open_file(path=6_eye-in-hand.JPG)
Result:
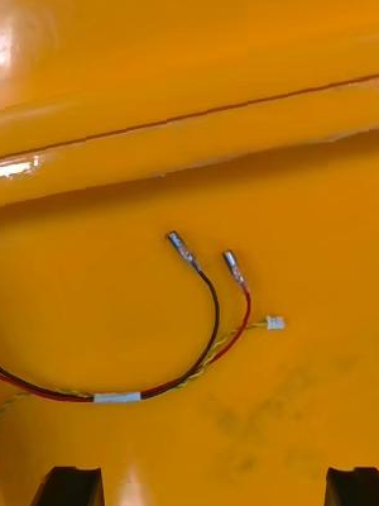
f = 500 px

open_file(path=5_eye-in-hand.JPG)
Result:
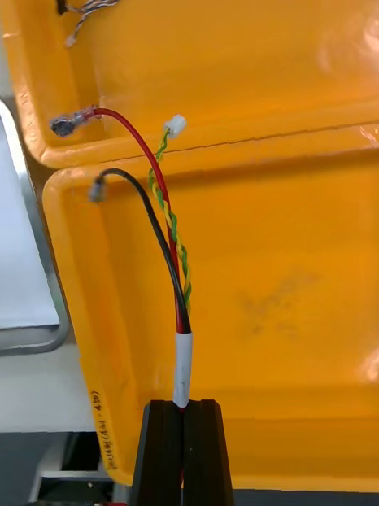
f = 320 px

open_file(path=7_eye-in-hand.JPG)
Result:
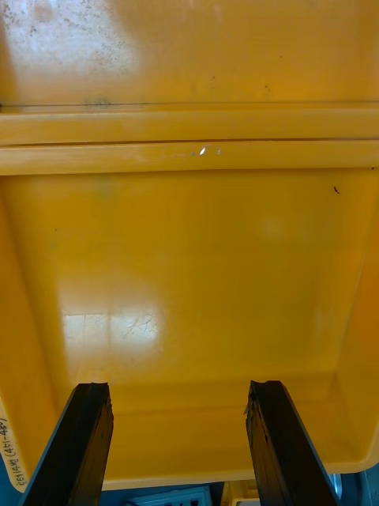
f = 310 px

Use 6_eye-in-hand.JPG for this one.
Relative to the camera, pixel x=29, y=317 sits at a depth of 25.3 centimeters.
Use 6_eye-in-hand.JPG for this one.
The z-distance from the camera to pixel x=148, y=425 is 26.2 centimeters.
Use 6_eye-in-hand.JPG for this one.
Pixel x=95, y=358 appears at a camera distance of 25.6 centimeters.
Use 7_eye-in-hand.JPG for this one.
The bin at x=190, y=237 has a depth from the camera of 25.8 centimeters.
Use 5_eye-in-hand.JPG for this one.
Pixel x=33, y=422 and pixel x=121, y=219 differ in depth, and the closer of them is pixel x=121, y=219.
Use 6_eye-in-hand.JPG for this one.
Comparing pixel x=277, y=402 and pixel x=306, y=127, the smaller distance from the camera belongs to pixel x=306, y=127.
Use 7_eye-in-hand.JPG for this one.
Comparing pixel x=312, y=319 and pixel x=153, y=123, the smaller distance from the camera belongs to pixel x=153, y=123.
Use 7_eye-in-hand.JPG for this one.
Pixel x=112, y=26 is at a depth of 19.7 centimeters.
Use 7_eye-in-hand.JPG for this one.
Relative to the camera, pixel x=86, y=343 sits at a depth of 29.7 centimeters.
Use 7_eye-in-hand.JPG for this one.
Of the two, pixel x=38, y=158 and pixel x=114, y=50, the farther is pixel x=114, y=50.
